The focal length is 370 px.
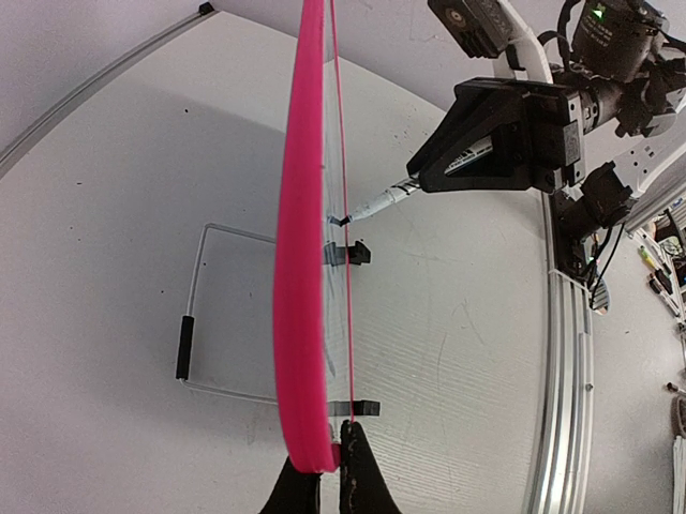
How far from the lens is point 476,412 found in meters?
0.34

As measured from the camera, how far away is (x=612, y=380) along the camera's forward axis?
0.42 m

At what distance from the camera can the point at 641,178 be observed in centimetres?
38.5

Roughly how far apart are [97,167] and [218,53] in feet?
0.94

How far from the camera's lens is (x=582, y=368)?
0.41 meters

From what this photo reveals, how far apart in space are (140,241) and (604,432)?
0.63 metres

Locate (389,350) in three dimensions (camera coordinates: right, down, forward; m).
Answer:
(0.055, 0.099, 0.351)

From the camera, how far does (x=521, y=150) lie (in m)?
0.21

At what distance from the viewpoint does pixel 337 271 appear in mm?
372

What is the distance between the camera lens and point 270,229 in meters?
0.38

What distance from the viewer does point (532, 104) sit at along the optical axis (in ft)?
0.64

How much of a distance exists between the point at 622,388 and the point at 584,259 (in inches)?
8.87

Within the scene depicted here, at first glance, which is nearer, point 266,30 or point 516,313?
point 516,313

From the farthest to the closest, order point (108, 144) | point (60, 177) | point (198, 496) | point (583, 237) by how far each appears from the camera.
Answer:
point (583, 237) → point (108, 144) → point (60, 177) → point (198, 496)

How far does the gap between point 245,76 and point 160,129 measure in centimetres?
16.8

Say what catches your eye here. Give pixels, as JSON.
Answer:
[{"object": "wire stand", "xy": [191, 320]}]

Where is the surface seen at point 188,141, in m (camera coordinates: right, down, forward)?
(-0.174, -0.130, 0.399)

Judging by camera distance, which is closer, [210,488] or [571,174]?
[571,174]
